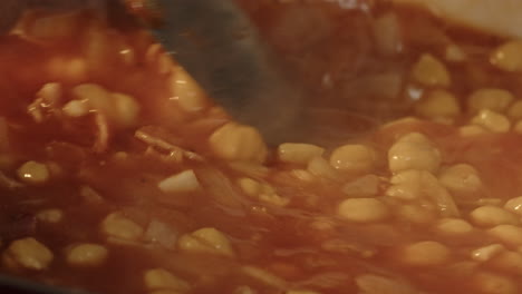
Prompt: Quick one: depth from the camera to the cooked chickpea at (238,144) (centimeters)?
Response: 31.2 cm

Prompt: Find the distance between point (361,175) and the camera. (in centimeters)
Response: 31.5 cm

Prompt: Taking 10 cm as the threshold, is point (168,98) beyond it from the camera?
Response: yes

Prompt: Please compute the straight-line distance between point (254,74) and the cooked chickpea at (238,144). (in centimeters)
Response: 2.2 cm

